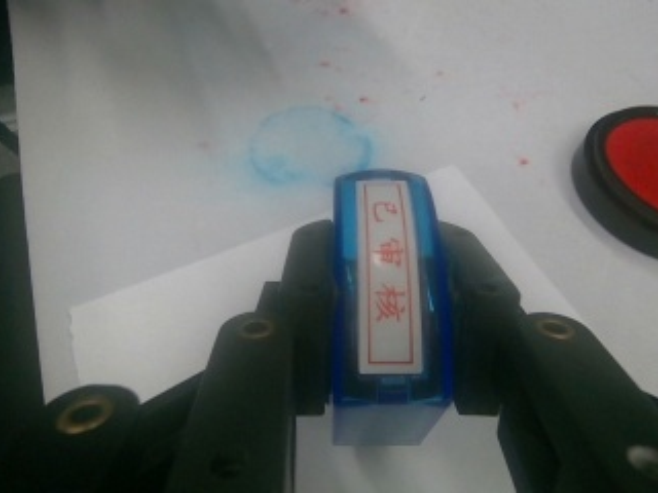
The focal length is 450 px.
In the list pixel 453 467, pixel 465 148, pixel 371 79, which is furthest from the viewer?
pixel 371 79

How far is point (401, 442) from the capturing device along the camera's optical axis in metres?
0.112

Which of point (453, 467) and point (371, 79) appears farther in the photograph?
point (371, 79)

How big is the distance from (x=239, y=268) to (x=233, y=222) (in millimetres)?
19

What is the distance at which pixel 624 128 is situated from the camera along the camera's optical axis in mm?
170

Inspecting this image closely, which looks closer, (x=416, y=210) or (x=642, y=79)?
(x=416, y=210)

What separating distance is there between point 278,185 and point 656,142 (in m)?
0.146

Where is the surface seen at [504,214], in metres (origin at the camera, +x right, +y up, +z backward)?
(0.065, 0.012, -0.163)

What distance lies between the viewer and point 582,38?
0.732ft

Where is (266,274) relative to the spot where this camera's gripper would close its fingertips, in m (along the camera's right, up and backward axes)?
(-0.033, -0.003, -0.037)

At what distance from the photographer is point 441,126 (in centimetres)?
18.7

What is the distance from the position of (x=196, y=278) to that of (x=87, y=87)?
4.43 inches

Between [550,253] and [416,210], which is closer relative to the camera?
[416,210]

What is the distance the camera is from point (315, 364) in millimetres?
78

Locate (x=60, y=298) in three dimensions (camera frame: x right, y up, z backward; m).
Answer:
(-0.085, -0.017, -0.143)

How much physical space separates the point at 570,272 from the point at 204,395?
136 mm

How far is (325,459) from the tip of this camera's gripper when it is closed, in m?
0.052

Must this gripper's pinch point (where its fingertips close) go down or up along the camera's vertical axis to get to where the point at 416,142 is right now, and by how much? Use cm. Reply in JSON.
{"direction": "up", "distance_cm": 4.9}

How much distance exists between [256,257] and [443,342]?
0.279 ft

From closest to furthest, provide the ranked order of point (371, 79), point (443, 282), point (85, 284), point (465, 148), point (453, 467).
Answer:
point (443, 282)
point (453, 467)
point (85, 284)
point (465, 148)
point (371, 79)

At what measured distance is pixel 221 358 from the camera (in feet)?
0.214

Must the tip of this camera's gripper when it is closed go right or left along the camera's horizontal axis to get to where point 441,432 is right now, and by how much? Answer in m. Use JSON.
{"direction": "right", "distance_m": 0.019}

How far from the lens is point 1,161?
1.041m

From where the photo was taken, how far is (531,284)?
0.148 meters

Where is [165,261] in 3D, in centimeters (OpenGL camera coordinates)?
(-5.4, -0.5, -15.1)

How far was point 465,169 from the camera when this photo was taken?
0.573 feet

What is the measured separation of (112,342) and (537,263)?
140 millimetres
